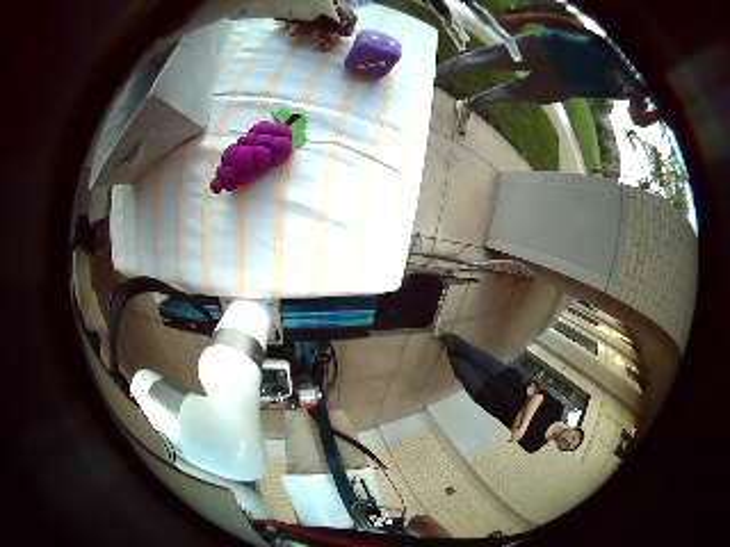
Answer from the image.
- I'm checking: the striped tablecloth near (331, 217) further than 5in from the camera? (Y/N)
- Y
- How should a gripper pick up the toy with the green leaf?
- Gently, around its middle
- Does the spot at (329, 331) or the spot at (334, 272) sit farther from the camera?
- the spot at (329, 331)
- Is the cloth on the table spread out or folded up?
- The cloth is spread out over the table.
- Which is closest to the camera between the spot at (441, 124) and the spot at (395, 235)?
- the spot at (395, 235)
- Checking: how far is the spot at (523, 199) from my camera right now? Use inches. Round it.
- 47in
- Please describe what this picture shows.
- A fisheye view shows a white robot arm beside a table covered with a striped cloth, on which lie a toy bunch of grapes and a purple object, with people standing nearby on a paved area next to grass.
